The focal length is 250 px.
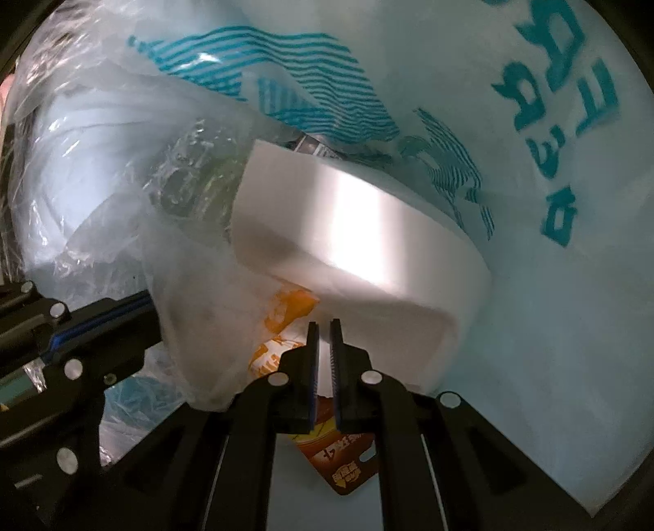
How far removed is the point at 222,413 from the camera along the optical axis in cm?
6.2

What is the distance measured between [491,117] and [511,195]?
0.045m

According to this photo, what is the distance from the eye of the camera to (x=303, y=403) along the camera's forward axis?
0.233 feet

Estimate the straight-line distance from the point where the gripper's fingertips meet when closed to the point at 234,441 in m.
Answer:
0.084

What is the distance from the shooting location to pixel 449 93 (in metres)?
0.080

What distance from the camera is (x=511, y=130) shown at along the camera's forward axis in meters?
0.076

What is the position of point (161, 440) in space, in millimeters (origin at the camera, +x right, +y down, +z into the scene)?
(-42, 44, 43)

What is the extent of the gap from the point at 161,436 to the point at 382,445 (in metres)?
0.058

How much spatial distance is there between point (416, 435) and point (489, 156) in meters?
0.130

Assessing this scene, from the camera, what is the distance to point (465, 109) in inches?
3.35

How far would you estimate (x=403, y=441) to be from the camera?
0.050 m

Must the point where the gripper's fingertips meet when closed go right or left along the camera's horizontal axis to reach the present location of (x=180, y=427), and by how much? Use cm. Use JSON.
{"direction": "left", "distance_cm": 4.1}

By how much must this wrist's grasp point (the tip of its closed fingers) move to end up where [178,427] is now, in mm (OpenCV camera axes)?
(-42, 7, -79)

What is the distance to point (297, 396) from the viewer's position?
7.3cm

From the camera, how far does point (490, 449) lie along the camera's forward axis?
1.71 inches

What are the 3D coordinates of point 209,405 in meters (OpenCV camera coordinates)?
(-0.035, 0.041, 0.063)

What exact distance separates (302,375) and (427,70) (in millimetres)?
127

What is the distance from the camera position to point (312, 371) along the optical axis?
0.275ft

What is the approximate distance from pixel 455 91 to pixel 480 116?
0.062 ft

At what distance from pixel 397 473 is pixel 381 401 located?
0.026 m

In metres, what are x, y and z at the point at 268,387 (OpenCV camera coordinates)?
(-0.018, 0.037, 0.072)
